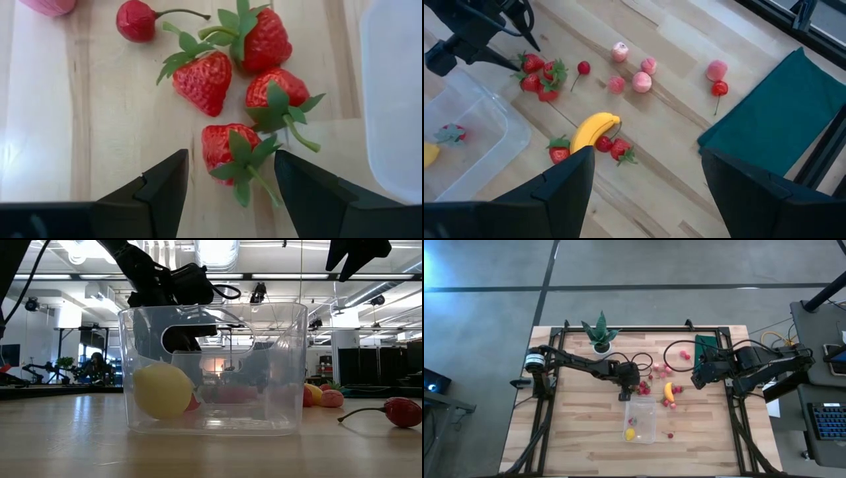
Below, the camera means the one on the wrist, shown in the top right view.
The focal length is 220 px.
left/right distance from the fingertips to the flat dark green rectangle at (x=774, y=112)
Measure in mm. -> right by 210
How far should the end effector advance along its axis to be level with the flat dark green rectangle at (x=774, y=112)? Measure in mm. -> 225
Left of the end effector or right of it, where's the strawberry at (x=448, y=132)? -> left
